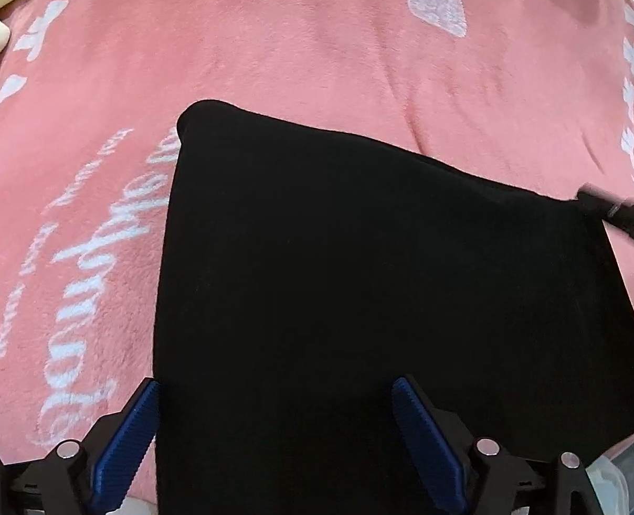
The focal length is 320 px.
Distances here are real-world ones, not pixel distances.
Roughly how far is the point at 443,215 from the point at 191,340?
141 mm

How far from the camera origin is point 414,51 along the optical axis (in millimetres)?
385

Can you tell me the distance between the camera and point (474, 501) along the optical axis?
52mm

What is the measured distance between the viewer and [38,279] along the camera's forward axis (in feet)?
0.476

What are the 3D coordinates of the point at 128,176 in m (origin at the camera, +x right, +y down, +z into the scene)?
(-0.130, -0.061, 0.196)

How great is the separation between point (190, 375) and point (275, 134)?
133 mm

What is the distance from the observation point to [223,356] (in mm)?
119

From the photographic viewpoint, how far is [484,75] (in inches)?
15.31

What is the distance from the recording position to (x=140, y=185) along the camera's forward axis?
19.2 cm

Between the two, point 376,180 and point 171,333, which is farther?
point 376,180

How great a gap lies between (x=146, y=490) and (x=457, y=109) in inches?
18.86

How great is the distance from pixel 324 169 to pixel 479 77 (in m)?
0.401

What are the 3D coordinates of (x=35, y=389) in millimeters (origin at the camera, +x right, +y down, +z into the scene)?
(-157, 70, 120)

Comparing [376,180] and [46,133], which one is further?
[46,133]

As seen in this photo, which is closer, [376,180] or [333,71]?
[376,180]

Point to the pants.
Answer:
(382,310)

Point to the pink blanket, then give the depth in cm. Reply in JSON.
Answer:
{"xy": [277, 48], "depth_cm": 34.0}

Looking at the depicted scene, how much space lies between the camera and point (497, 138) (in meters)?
0.328

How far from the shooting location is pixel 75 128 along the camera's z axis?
231 mm
